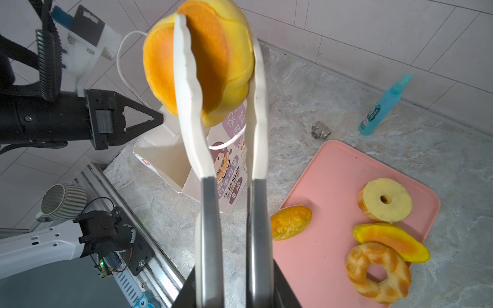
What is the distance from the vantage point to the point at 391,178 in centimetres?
44.8

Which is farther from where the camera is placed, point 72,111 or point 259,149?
point 72,111

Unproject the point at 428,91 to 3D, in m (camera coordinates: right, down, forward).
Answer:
(0.459, -0.148, 0.502)

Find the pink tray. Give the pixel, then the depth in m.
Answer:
(333, 175), 0.470 m

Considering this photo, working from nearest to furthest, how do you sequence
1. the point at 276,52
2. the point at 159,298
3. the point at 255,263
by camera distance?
1. the point at 255,263
2. the point at 159,298
3. the point at 276,52

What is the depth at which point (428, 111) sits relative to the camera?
51.1 centimetres

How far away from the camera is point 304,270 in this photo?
1.299 ft

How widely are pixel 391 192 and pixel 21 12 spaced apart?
0.86 metres

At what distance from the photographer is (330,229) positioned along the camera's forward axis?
1.385ft

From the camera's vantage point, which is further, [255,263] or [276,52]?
[276,52]

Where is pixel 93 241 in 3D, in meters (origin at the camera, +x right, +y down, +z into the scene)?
(-0.327, 0.173, 0.346)

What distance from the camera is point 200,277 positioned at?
2.39 inches

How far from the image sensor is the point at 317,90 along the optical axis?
0.58 metres

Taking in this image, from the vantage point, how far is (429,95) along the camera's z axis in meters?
0.51

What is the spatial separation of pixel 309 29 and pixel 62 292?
1.01m

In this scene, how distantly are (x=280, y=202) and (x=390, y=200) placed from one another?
0.23m

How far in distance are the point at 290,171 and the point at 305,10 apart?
1.419ft

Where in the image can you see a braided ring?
[378,272]

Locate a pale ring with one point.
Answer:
(385, 199)

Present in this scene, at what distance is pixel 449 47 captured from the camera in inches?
16.76

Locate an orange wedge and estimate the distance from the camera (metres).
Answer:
[389,242], 0.367 metres

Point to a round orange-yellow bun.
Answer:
[205,56]

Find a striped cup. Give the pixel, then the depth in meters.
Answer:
[62, 200], 0.468 meters
